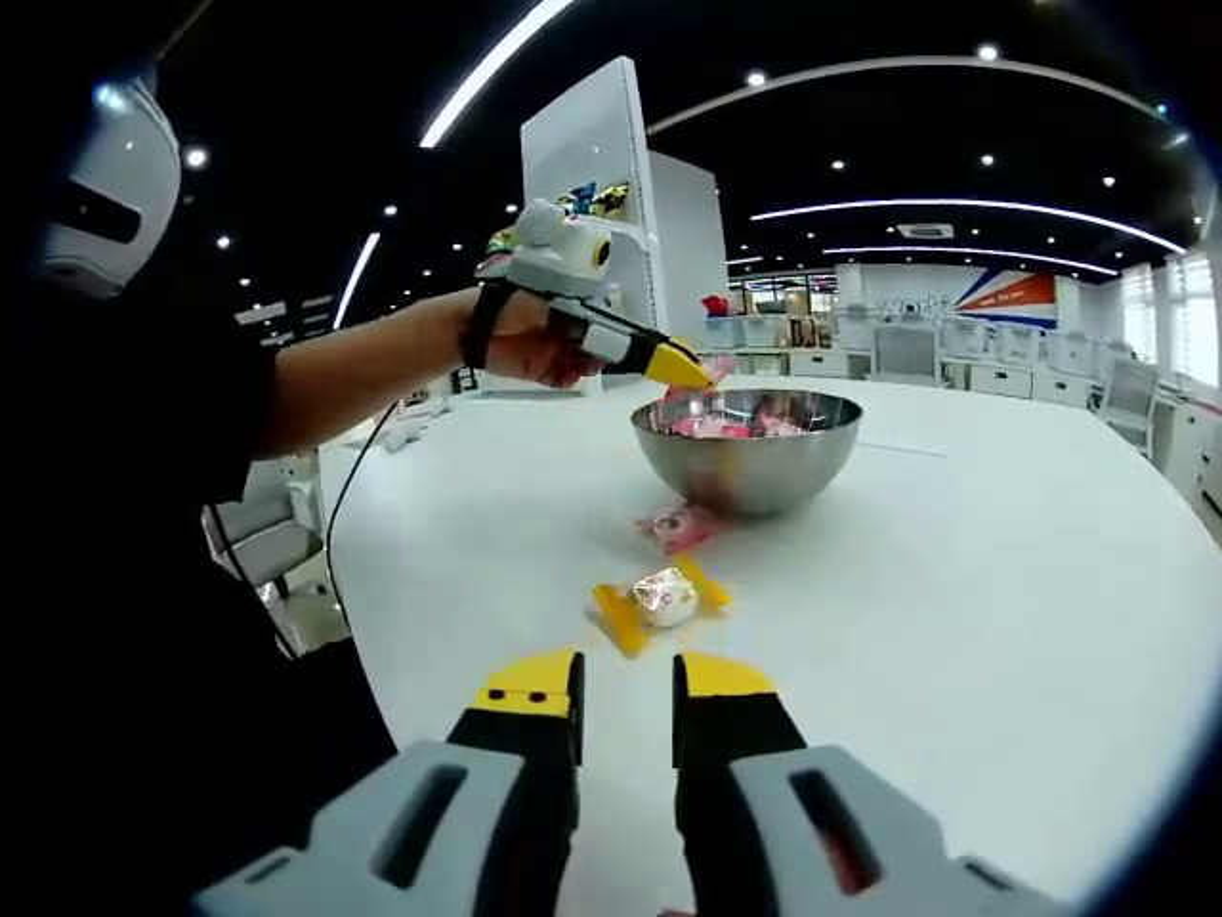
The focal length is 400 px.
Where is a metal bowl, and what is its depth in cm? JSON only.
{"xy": [766, 476], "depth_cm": 26.0}
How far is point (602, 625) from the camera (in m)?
0.23
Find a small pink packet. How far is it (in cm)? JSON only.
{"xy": [684, 526], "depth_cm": 29.9}
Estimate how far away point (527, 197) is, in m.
1.55
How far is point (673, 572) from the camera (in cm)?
23.7
